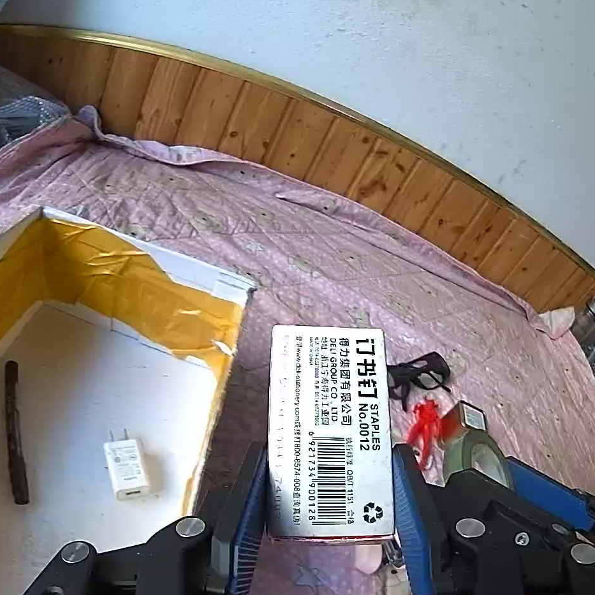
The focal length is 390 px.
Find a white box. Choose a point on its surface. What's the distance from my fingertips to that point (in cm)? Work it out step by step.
Where the fingertips would meet: at (327, 454), depth ≈ 13.1 cm
White box: at (331, 478), depth ≈ 10.8 cm
Ahead = object depth - fingertip depth = 10.8 - 13.1 = -2.3 cm
Right of the fingertips ≈ 0.1 cm
Down from the fingertips ≈ 0.1 cm
Straight-line distance = √(ahead² + right² + down²) = √((-2.3)² + 0.1² + 0.1²) = 2.3 cm
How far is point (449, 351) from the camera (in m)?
0.639
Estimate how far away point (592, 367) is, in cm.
96.9
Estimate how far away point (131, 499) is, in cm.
26.9
